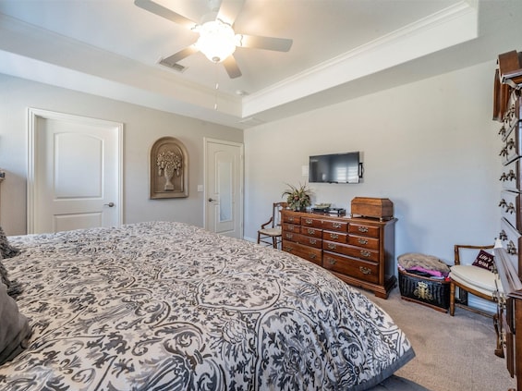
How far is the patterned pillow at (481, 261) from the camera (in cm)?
216.4
